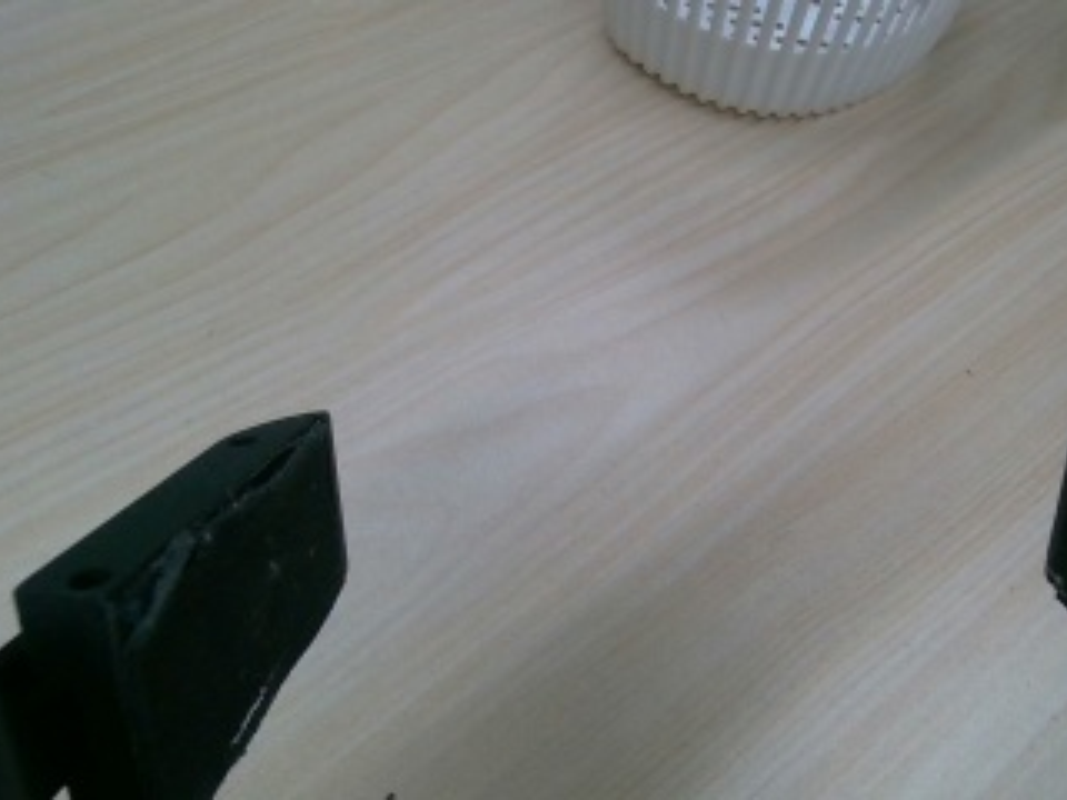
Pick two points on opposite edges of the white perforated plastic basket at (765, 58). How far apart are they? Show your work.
Real span ≈ 10.0 cm
Edge pixels: (631, 58), (918, 58)
Span in pixels = 918 - 631 = 287 px
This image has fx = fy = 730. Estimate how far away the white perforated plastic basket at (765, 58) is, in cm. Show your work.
Distance from the camera = focal length * real span / span in pixels = 730 * 10.0 / 287 = 25.4 cm
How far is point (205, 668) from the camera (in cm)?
6.4
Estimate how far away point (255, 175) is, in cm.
23.0
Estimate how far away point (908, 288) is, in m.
0.232
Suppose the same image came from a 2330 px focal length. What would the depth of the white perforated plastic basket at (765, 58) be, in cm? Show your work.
Distance from the camera = focal length * real span / span in pixels = 2330 * 10.0 / 287 = 81.2 cm
